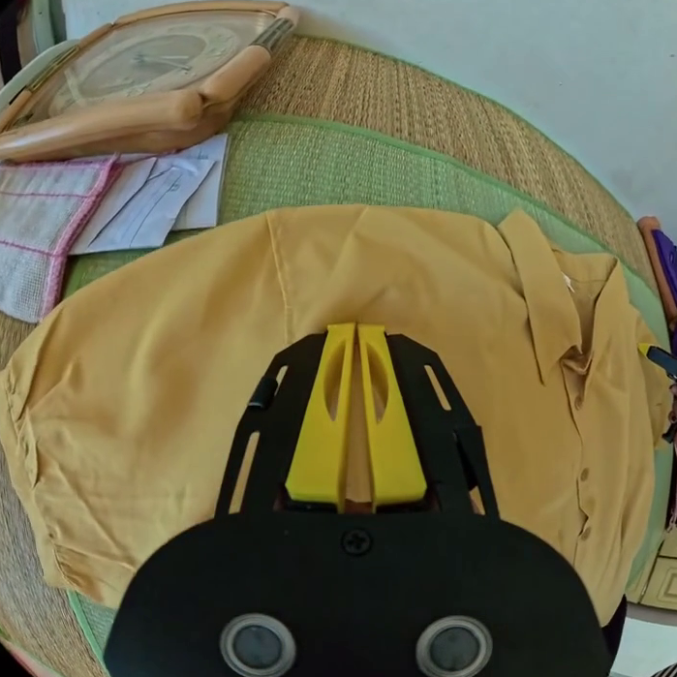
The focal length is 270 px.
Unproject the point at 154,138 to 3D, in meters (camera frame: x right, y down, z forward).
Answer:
(-0.193, -0.203, 0.197)

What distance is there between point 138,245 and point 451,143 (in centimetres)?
43.3

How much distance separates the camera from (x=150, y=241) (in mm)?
199

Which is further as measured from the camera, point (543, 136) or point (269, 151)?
point (543, 136)

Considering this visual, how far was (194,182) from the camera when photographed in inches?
8.73

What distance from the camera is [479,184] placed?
0.324 metres

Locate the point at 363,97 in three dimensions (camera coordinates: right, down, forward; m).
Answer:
(0.031, -0.364, 0.314)

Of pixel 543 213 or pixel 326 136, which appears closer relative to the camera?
pixel 326 136

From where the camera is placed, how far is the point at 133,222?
0.657 ft

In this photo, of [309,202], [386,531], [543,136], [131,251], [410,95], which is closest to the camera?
[386,531]

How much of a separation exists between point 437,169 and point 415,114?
5.06 inches

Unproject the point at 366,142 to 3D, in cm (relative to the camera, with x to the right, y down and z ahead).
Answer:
(3.2, -24.5, 28.9)

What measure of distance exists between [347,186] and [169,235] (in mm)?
187

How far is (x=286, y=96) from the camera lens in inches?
11.26

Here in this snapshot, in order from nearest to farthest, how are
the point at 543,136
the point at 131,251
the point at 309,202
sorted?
the point at 131,251 → the point at 309,202 → the point at 543,136

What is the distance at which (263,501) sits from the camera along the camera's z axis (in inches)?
2.37

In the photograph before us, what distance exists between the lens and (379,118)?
1.016 feet

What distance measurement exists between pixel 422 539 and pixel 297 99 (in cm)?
45.0

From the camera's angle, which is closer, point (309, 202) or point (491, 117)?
point (309, 202)

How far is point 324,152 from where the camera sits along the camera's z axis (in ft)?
0.893

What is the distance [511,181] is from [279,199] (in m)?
0.381

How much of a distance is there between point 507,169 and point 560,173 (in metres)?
0.236

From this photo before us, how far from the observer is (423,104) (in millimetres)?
345
